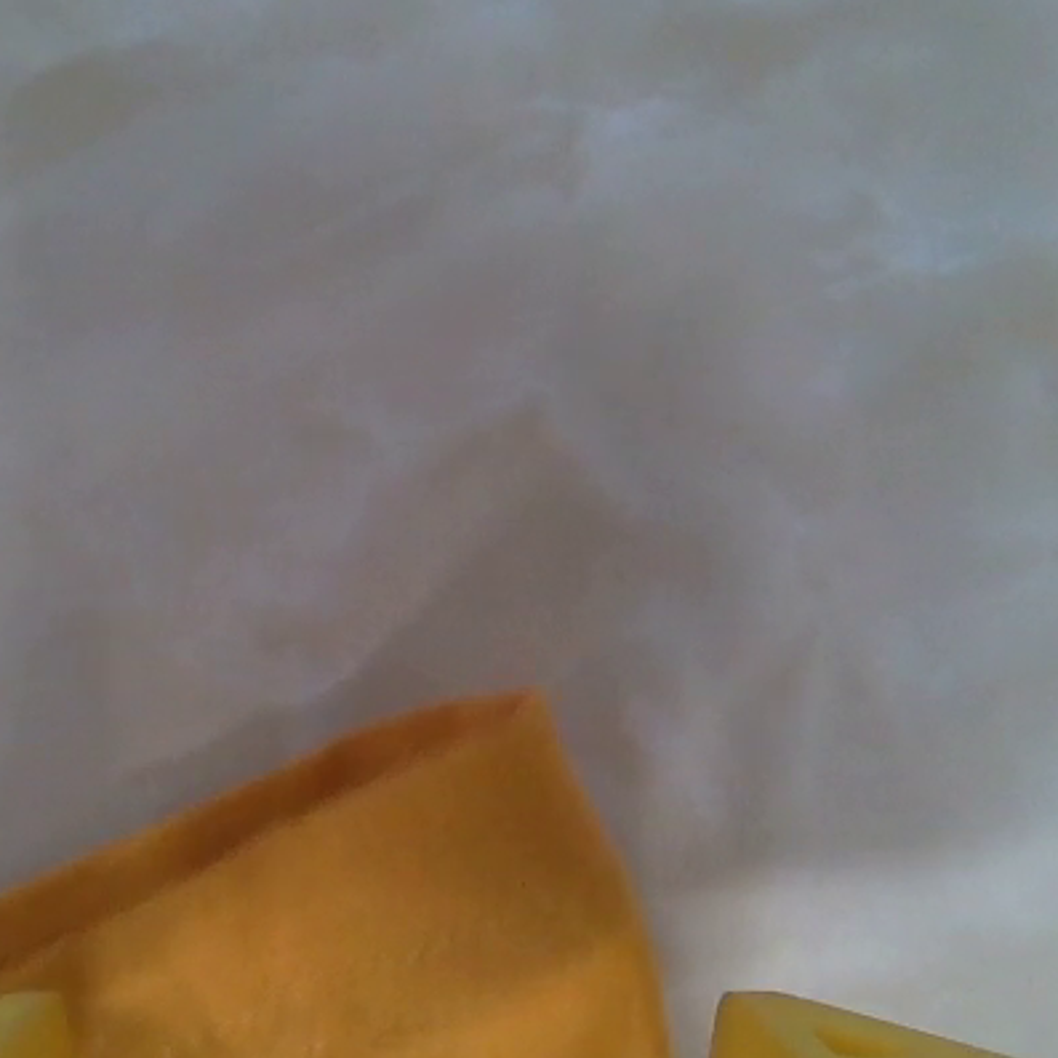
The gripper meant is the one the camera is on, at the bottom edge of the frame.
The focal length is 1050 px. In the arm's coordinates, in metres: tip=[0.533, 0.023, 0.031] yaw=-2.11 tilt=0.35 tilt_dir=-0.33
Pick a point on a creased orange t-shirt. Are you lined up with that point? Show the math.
Creased orange t-shirt: at (361, 990)
Spot straight below the gripper: (399, 1005)
Offset right in the image ≈ -0.003 m
Offset up in the image ≈ 0.002 m
Image right, in the arm's axes = (cos(yaw), sin(yaw)) = (cos(-2.11), sin(-2.11)) = (-0.513, -0.858)
Image up, in the arm's axes = (-sin(yaw), cos(yaw)) = (0.858, -0.513)
Move = offset right * image right + offset up * image up = -0.003 * (-0.513, -0.858) + 0.002 * (0.858, -0.513) = (0.003, 0.002) m
Target = tip + move = (0.533, 0.023) + (0.003, 0.002) = (0.536, 0.025) m
Length of the move = sqrt(0.003^2 + 0.002^2) = 0.004 m
Lined up (within 0.02 m)? 0.004 < 0.02, so yes
